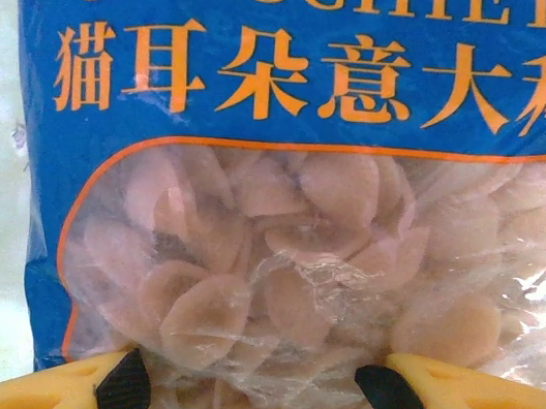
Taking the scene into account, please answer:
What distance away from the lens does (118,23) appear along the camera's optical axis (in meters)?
0.08

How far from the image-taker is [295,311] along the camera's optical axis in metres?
0.09

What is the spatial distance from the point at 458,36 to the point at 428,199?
0.03 m

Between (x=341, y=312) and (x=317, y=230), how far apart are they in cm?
1.9

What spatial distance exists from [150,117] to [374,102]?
4.3cm

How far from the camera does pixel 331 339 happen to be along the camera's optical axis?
3.48 inches

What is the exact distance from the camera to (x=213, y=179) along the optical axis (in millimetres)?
81

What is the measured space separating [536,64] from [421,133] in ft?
0.08

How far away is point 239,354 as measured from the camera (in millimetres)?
88

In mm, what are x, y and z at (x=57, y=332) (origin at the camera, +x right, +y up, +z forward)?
(-50, -30, 91)

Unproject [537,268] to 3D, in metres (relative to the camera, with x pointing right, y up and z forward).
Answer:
(0.057, -0.014, 0.088)

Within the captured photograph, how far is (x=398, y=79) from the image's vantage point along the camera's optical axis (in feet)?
0.26

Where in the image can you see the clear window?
(269, 282)

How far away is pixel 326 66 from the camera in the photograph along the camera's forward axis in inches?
3.08

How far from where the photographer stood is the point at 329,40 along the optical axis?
78 millimetres
